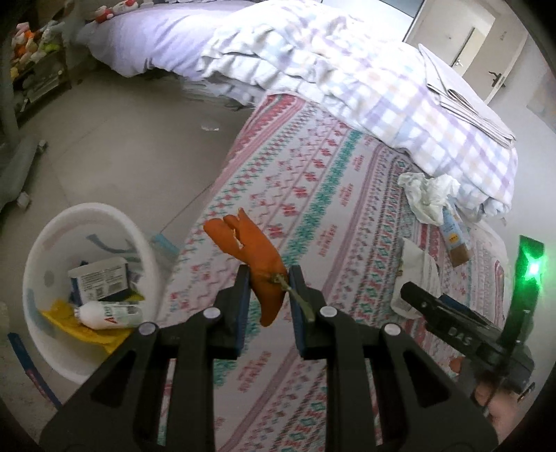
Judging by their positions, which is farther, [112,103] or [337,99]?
[112,103]

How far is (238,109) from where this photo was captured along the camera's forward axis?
774mm

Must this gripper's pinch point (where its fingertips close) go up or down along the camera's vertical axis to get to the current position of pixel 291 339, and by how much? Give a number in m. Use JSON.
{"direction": "down", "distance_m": 0.062}

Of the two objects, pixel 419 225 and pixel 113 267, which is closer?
pixel 113 267

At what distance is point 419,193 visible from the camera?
23.8 cm

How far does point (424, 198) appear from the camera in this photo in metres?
0.236

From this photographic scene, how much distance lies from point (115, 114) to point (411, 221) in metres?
1.016

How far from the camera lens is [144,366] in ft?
0.144

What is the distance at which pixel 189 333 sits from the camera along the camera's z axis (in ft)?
0.203

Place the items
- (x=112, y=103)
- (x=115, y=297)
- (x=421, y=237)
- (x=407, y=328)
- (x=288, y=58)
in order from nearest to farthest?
(x=407, y=328), (x=115, y=297), (x=421, y=237), (x=288, y=58), (x=112, y=103)

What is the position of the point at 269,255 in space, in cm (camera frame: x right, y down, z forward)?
(0.0, 2.1, 12.1)

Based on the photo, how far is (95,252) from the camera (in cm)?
22.1

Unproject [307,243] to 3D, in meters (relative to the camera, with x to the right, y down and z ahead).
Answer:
(0.035, 0.023, 0.198)

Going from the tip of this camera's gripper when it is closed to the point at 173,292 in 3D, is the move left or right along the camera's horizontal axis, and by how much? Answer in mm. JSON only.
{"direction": "left", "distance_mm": 75}

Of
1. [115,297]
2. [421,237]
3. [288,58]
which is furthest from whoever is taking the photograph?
[288,58]

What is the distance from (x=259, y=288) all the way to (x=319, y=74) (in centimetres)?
30.6

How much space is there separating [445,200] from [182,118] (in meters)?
0.814

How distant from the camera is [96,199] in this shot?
46.5cm

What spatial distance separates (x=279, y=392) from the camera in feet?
0.416

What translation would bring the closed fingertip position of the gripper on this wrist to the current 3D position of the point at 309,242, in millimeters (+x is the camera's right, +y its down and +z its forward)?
(37, -13, 68)

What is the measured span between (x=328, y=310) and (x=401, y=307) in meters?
0.173

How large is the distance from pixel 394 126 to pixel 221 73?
0.307 meters

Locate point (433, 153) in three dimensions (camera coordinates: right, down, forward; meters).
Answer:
(0.246, -0.097, 0.240)

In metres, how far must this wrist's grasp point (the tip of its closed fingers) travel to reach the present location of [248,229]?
0.031

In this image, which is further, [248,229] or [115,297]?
[115,297]

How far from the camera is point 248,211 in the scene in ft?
0.654

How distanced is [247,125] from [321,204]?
16.4 cm
